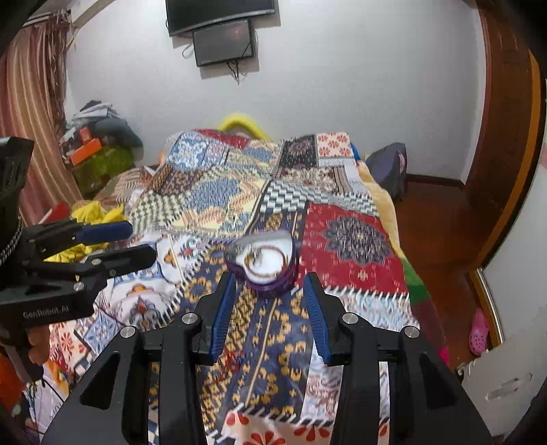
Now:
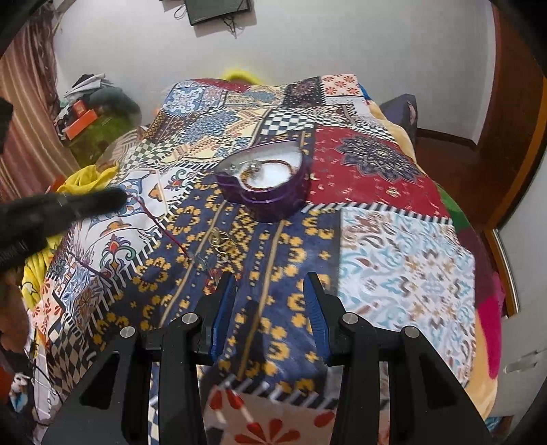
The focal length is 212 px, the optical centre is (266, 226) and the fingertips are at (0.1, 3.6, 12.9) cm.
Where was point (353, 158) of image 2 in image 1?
[334, 243]
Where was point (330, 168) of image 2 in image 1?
[315, 254]
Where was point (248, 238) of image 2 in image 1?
[250, 312]
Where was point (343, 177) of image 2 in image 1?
[324, 263]
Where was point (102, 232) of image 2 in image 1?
[128, 293]
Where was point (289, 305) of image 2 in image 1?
[279, 361]
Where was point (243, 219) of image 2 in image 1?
[246, 296]
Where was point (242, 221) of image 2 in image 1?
[246, 298]
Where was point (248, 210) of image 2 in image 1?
[249, 287]
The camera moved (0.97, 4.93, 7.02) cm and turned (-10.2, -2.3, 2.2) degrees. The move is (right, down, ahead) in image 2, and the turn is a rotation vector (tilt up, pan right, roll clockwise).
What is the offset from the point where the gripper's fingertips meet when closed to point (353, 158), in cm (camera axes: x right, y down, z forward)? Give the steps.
Match in image 1: (334, 243)
Lens distortion: too large to triangulate
Estimated depth ≈ 22.9 cm
Right of the camera ≈ 10.4 cm
Down from the camera ≈ -8.1 cm
From the fingertips = (right, down, depth) − fingertips = (10.4, -8.1, 22.9) − (0.1, 3.6, 12.9) = (10.3, -11.7, 10.0) cm
Would closing now pinch that exact spot? no
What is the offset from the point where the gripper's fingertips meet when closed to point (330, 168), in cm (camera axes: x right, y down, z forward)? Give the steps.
Match in image 1: (315, 254)
Lens distortion: too large to triangulate
Estimated depth ≈ 22.5 cm
Right of the camera ≈ 7.2 cm
Down from the camera ≈ -6.5 cm
From the fingertips = (right, down, depth) − fingertips = (7.2, -6.5, 22.5) − (0.1, 3.6, 12.9) = (7.1, -10.1, 9.6) cm
Would closing now pinch that exact spot? no
